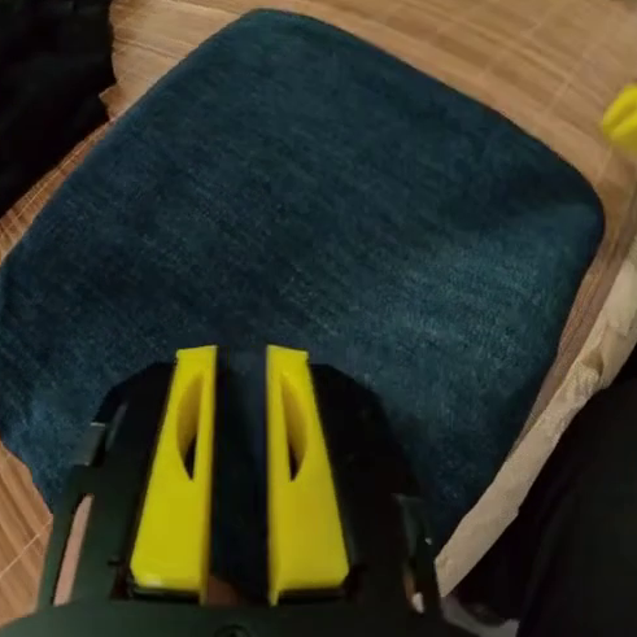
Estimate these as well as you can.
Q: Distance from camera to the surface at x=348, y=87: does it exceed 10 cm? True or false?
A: True
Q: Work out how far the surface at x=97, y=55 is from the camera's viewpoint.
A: The depth is 38.6 cm.
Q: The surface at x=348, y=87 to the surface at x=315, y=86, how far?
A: roughly 2.5 cm
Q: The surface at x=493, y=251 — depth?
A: Looks like 23.6 cm.
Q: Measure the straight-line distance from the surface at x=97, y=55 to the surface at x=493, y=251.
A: Just about 55.0 cm.
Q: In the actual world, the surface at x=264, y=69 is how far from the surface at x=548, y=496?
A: About 39.8 cm, straight-line.
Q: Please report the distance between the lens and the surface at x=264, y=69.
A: About 26.7 cm.
